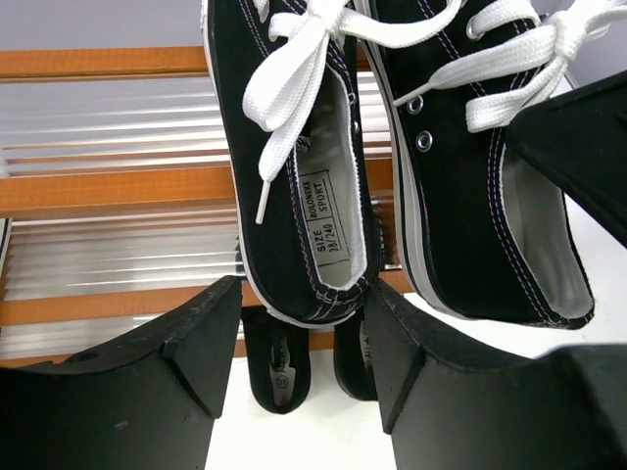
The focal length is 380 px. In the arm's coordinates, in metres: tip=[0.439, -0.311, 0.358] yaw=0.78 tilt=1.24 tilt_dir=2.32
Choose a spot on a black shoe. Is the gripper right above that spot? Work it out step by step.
Black shoe: pixel (277, 345)
Spot straight below the gripper: (301, 282)
Gap right in the picture: about -0.016 m
Gap up in the picture: about -0.002 m
Picture right, in the arm's axes = (cos(yaw), sin(yaw)) = (cos(0.78), sin(0.78)) = (0.711, 0.703)
Picture up, in the arm's axes = (-sin(yaw), cos(yaw)) = (-0.703, 0.711)
Move = gap right * picture right + gap up * picture up = -0.016 * (0.711, 0.703) + (-0.002) * (-0.703, 0.711) = (-0.010, -0.013) m
Goal = tip + move = (0.439, -0.311) + (-0.010, -0.013) = (0.429, -0.324) m
Length of the move = sqrt((-0.010)^2 + (-0.013)^2) = 0.016 m
Lined up (within 0.02 m)? 0.016 < 0.02, so yes
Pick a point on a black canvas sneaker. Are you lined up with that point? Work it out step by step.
Black canvas sneaker: pixel (486, 247)
Spot straight below the gripper: (301, 282)
Gap right in the picture: about 0.073 m
Gap up in the picture: about 0.014 m
Picture right, in the arm's axes = (cos(yaw), sin(yaw)) = (cos(0.78), sin(0.78)) = (0.711, 0.703)
Picture up, in the arm's axes = (-sin(yaw), cos(yaw)) = (-0.703, 0.711)
Move = gap right * picture right + gap up * picture up = 0.073 * (0.711, 0.703) + 0.014 * (-0.703, 0.711) = (0.042, 0.061) m
Goal = tip + move = (0.439, -0.311) + (0.042, 0.061) = (0.481, -0.250) m
Length of the move = sqrt(0.042^2 + 0.061^2) = 0.074 m
Lined up (within 0.02 m)? 0.074 >= 0.02, so no
